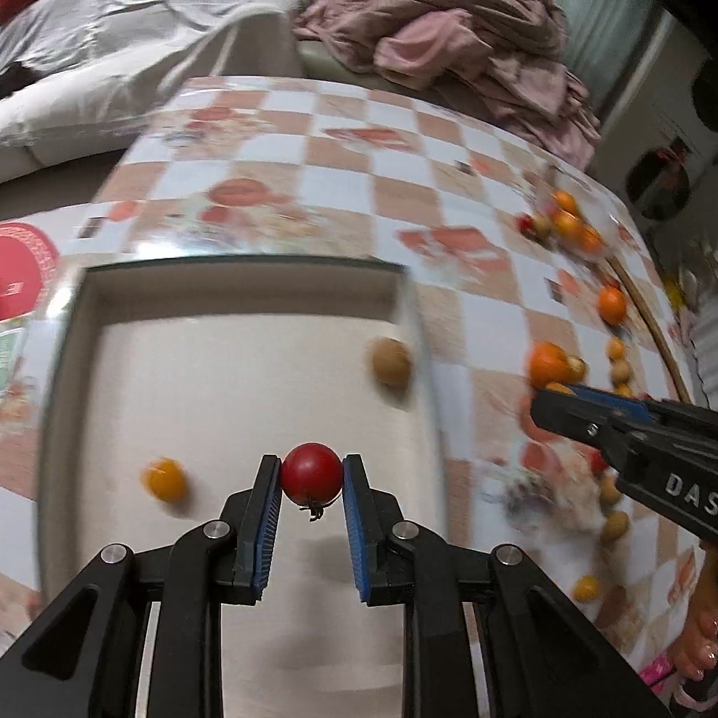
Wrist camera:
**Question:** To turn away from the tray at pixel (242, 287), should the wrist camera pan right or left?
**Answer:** Right

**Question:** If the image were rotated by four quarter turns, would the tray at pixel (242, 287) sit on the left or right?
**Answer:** Left

